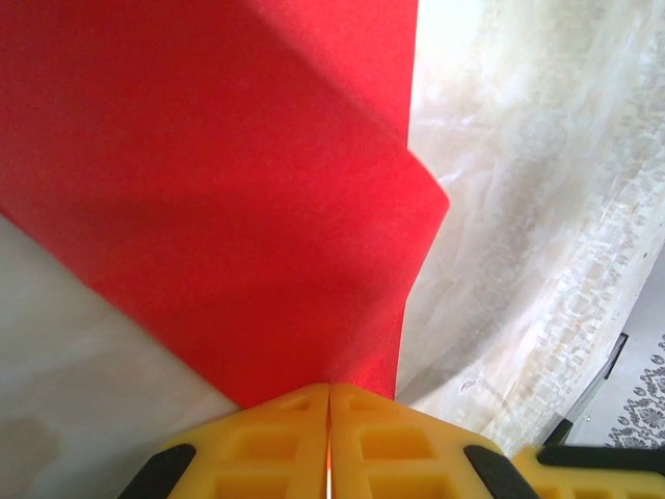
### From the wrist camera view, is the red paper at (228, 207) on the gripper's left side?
Yes.

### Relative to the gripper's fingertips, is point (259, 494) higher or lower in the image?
Lower.

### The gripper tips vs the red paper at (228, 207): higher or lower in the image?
Lower.

